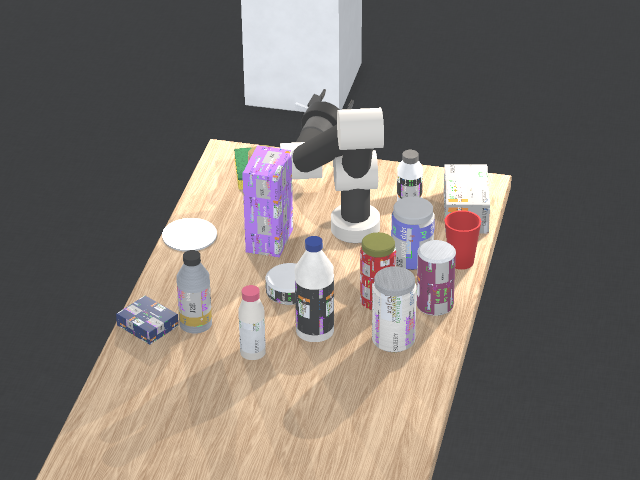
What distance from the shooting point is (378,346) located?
10.741 feet

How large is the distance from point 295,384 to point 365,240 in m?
0.288

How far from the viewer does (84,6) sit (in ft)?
18.759

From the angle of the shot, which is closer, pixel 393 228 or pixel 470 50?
pixel 393 228

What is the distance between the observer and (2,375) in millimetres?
4338

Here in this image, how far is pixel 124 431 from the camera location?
10.227 ft

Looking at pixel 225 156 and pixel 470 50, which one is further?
pixel 470 50

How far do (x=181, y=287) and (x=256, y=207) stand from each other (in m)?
0.254

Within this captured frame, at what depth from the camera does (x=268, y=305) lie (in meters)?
3.383

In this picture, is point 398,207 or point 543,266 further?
point 543,266

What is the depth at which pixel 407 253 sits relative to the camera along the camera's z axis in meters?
3.437

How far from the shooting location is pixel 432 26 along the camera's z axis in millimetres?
5602

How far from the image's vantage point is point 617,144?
16.682ft

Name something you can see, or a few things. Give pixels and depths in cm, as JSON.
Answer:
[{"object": "jar", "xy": [411, 229], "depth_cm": 340.4}, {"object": "can", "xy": [435, 277], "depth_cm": 330.1}]

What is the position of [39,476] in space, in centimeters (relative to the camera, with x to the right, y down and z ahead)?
(-44.5, 37.5, 303.3)

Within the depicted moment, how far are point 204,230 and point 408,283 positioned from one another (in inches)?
20.32

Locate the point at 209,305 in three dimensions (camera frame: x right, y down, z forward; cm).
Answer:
(-19.1, 11.3, 330.7)

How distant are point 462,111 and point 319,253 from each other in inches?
81.84
